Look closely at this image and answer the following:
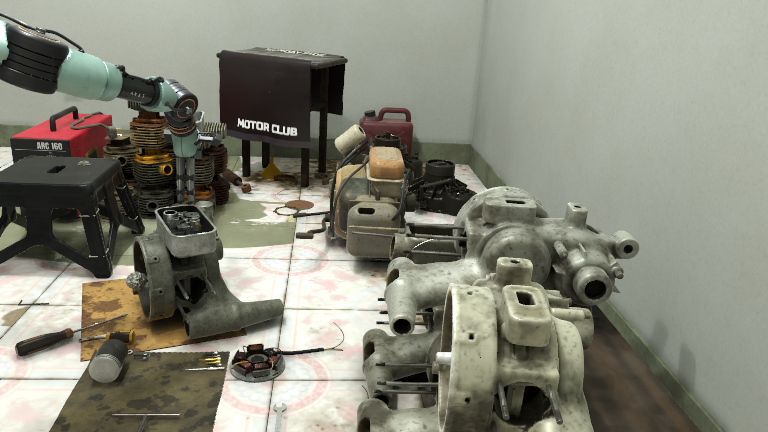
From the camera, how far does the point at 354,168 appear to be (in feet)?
6.245

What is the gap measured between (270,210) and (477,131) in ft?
3.625

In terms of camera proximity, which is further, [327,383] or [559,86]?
[559,86]

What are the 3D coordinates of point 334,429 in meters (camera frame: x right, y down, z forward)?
(-0.091, 0.392, 1.147)

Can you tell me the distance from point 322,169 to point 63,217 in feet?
3.294

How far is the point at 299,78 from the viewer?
224.0cm

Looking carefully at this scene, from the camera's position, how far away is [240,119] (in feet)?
7.811

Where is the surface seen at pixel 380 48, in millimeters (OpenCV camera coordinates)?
(-16, -743, 2768)

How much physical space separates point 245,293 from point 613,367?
952mm

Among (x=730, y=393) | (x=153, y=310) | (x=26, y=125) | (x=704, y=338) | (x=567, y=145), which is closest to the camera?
(x=730, y=393)

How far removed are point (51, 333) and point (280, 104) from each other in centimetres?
121.1

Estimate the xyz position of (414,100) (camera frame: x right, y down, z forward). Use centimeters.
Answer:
(14.0, -52.9, 286.0)

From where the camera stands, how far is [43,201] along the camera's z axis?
5.253 ft

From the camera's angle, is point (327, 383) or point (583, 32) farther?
point (583, 32)

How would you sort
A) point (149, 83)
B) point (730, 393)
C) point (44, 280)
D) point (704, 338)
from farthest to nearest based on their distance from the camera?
point (44, 280)
point (149, 83)
point (704, 338)
point (730, 393)

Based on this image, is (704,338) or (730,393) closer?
(730,393)

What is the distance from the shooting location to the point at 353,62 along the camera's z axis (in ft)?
9.118

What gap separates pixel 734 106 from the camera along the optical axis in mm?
1059

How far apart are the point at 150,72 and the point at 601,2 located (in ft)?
6.372

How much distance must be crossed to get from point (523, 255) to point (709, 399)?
413 millimetres

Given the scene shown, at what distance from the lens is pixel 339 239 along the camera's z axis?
6.372 ft

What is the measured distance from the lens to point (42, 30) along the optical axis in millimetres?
1046

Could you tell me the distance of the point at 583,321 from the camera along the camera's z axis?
3.018 feet
